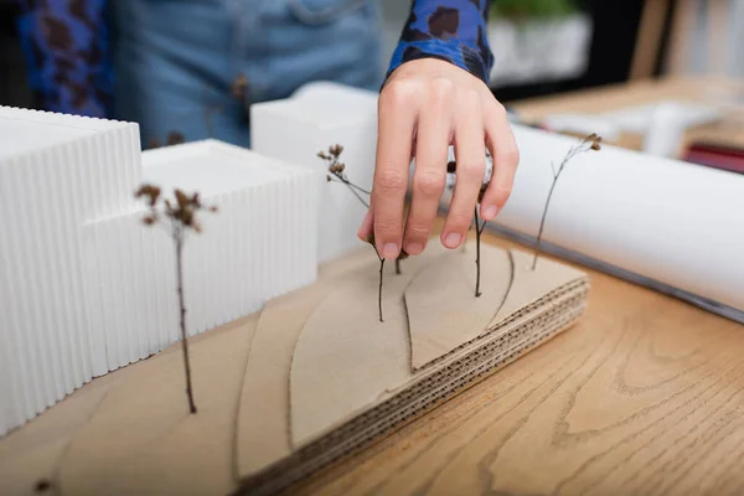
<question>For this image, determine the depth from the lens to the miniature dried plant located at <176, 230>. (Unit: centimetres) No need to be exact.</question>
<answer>59</answer>
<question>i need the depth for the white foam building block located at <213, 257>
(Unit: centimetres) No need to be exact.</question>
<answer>71</answer>
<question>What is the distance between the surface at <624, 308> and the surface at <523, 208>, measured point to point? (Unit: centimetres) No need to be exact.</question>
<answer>13</answer>
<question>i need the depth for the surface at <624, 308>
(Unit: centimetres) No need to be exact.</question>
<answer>83</answer>
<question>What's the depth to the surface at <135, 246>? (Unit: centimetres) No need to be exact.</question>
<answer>67</answer>
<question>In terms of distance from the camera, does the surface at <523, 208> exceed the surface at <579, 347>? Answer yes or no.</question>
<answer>Yes.</answer>
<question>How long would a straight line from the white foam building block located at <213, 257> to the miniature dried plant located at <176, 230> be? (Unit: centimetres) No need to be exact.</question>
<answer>12</answer>
